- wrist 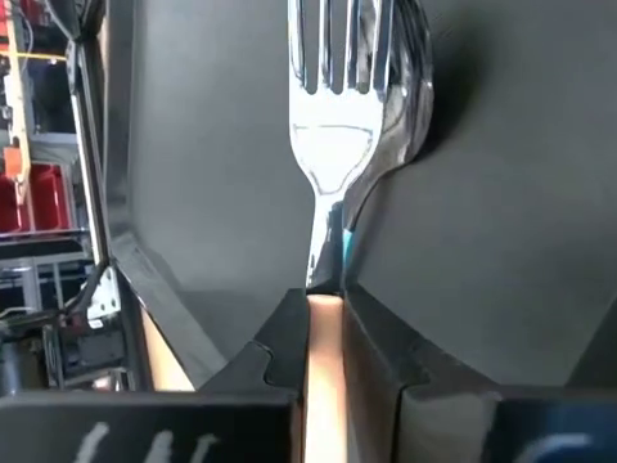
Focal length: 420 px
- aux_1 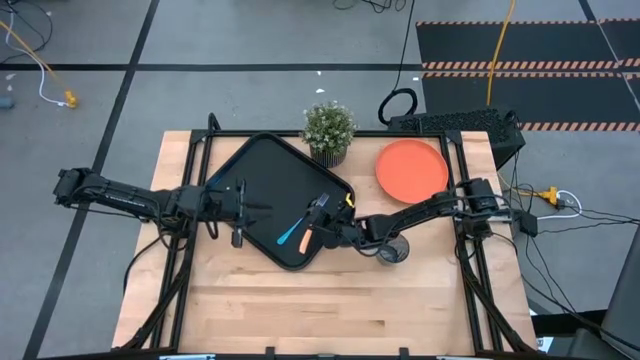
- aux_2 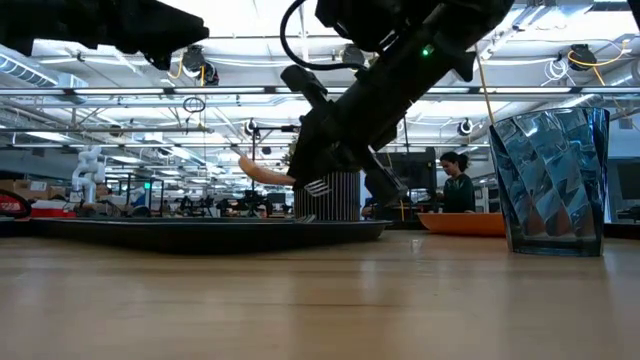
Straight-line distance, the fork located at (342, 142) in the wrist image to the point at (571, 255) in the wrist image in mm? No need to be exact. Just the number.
76
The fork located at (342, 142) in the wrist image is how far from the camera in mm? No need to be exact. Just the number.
101
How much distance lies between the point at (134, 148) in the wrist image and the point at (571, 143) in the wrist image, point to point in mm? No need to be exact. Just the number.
376
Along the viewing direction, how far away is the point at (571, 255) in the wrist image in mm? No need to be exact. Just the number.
125
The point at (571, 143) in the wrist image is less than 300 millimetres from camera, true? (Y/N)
Y
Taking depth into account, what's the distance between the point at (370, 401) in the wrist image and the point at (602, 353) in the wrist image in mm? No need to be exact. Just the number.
84
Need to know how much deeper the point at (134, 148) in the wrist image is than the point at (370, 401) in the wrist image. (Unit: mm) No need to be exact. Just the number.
330
